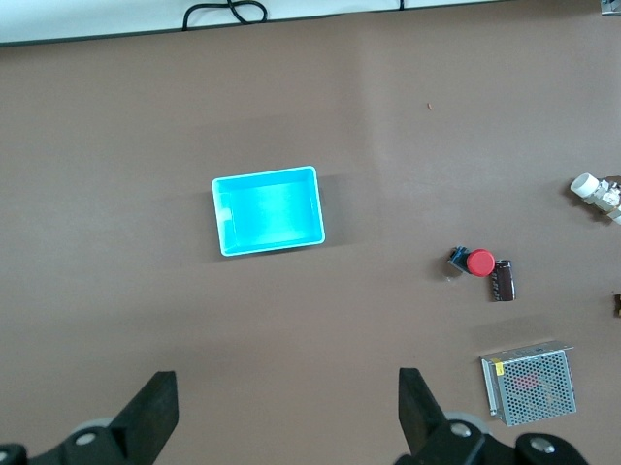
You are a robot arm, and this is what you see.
### Could you work out the distance between the surface at x=42, y=417 and the surface at x=505, y=188?
The surface at x=42, y=417 and the surface at x=505, y=188 sit about 806 millimetres from each other.

### I want to know how far the surface at x=42, y=417 is from the camera.
The depth of the surface at x=42, y=417 is 576 millimetres.

### Find the depth of the surface at x=505, y=188.
The distance between the lens and the surface at x=505, y=188 is 593 millimetres.

### How far back from the lens is the surface at x=259, y=31?
The z-distance from the camera to the surface at x=259, y=31 is 585 millimetres.

### The surface at x=425, y=199 from the surface at x=389, y=405, distance?
Measured point to point, the surface at x=425, y=199 and the surface at x=389, y=405 are 330 millimetres apart.

### depth from camera for the surface at x=425, y=199
From the lens, the surface at x=425, y=199 is about 591 millimetres away.

### From where this photo was taken, how far away is the surface at x=266, y=356?
The surface at x=266, y=356 sits 585 millimetres from the camera.

### Can you tell if the surface at x=249, y=309 is more than 260 millimetres away from the camera? Reply YES or NO.
YES

